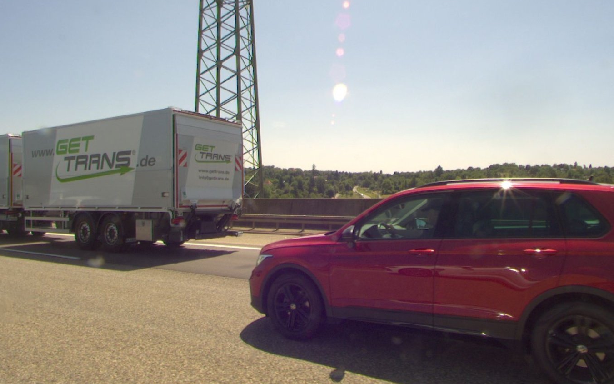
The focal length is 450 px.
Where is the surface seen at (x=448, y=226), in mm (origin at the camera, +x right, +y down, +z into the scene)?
(1373, 326, 4289)

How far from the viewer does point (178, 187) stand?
440 inches

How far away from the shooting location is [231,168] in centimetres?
1280

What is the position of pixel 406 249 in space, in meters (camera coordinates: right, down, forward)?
(0.92, 0.50, 4.07)

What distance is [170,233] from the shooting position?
11.8 meters

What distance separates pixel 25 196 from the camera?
49.0ft

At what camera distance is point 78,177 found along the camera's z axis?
43.9 ft

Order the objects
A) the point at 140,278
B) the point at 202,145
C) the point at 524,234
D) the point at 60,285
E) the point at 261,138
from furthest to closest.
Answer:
the point at 261,138 → the point at 202,145 → the point at 140,278 → the point at 60,285 → the point at 524,234

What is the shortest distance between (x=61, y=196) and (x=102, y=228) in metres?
2.14

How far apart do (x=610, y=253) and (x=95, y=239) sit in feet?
42.6

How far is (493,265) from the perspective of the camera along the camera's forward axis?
11.9 ft

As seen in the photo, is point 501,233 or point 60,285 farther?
point 60,285

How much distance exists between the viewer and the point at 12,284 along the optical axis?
805cm

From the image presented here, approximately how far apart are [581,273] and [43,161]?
49.7 feet

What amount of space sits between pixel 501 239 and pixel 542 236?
0.32m

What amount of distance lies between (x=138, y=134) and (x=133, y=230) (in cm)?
258

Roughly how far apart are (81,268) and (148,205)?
2.30 m

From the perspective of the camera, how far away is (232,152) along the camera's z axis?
12.8 metres

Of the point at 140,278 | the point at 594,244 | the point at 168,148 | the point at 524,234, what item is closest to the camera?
the point at 594,244

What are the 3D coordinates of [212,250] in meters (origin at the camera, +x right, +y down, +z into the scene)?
(-2.71, 1.63, 12.89)

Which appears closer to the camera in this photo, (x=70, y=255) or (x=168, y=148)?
(x=168, y=148)

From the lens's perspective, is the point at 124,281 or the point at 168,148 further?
the point at 168,148

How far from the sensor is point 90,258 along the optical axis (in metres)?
11.4
